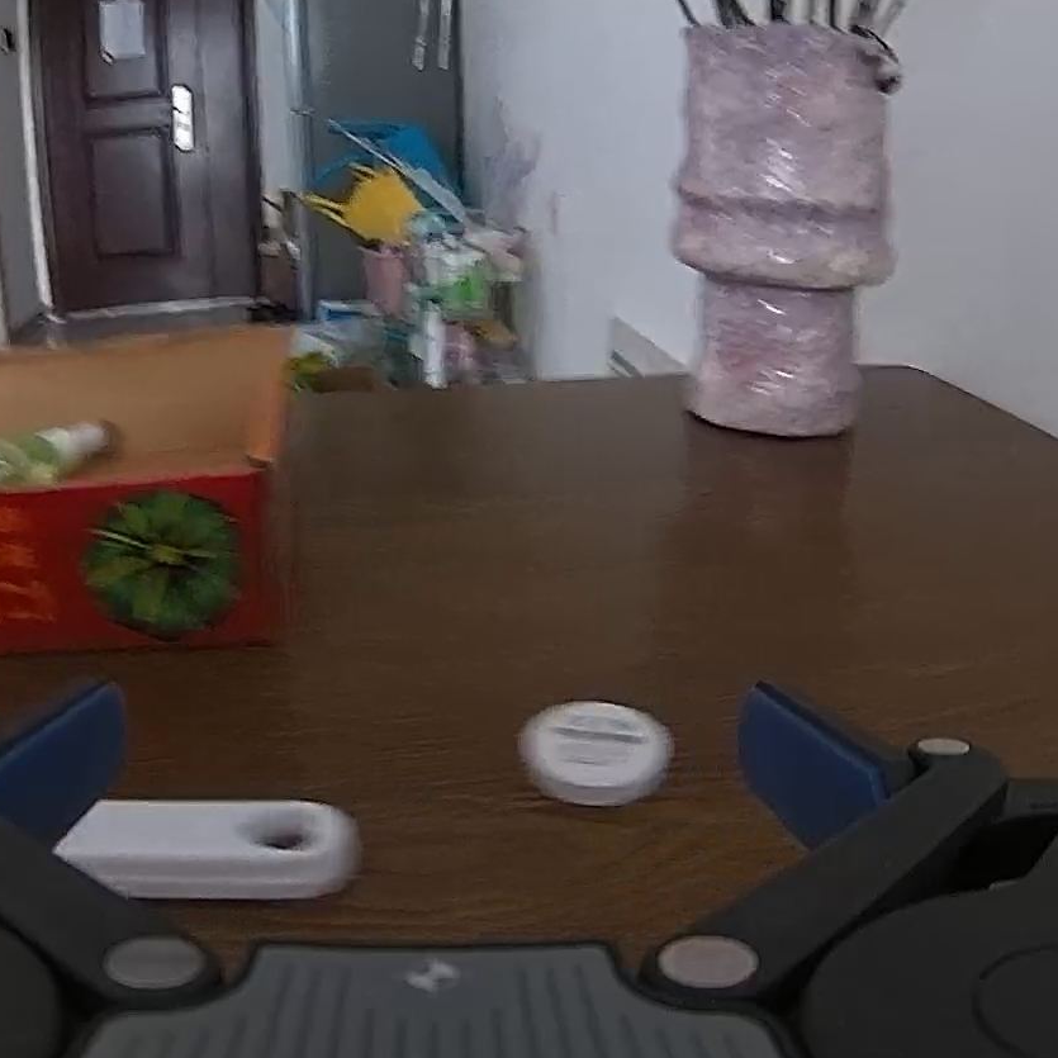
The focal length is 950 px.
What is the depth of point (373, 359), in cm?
266.2
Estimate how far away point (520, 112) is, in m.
2.117
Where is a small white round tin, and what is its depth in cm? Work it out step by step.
Pixel: (596, 754)
Opposite edges: (520, 754), (673, 754)
Apparent size = 673 - 520 = 153 px
True size: about 4.5 cm
Depth = focal length * true size / apparent size = 950 * 4.5 / 153 = 27.9 cm
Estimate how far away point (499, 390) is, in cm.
63.2
